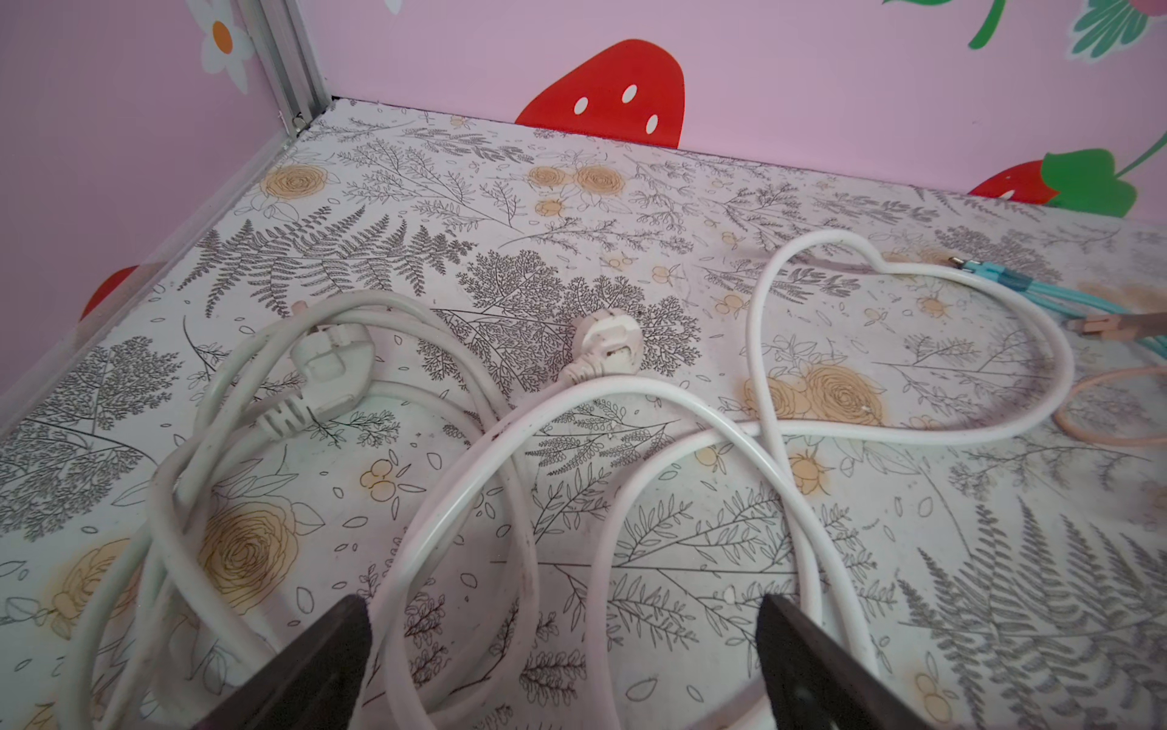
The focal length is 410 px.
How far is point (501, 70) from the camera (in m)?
0.364
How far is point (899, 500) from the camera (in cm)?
18.6
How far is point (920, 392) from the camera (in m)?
0.224
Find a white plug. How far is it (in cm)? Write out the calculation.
Pixel: (609, 336)
Opposite edges: (572, 349), (643, 337)
Size in pixels = √((643 − 572)² + (349 − 337)²) = 72 px
Actual size ≈ 3.3 cm
Depth = focal length × actual size / size in pixels = 410 × 3.3 / 72 = 18.8 cm
